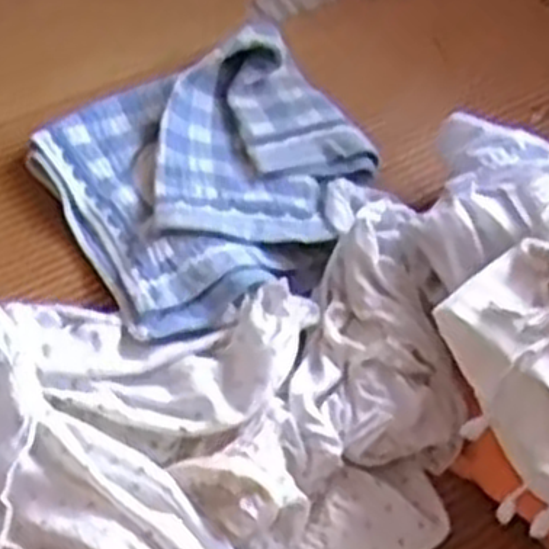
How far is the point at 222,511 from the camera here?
0.685m

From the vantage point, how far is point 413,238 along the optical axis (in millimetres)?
813

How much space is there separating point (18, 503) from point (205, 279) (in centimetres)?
22.1

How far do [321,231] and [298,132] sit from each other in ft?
0.407

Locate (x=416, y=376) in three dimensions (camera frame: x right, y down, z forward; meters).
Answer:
(0.099, 0.072, 0.776)

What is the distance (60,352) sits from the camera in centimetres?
76.1

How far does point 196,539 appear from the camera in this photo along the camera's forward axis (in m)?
0.665

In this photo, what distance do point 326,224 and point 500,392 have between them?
0.222 metres

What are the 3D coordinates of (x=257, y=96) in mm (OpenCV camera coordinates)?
(-15, -159, 967)

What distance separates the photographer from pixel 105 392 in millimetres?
739

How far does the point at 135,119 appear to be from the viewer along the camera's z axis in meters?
0.936

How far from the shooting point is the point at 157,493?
2.235 feet

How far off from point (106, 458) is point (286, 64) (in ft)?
1.430

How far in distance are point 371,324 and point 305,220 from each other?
120 millimetres

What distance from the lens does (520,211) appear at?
0.785m

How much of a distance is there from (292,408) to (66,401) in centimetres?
15.5

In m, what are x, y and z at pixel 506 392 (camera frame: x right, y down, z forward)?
(0.144, 0.074, 0.694)

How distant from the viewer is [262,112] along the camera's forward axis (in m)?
0.956
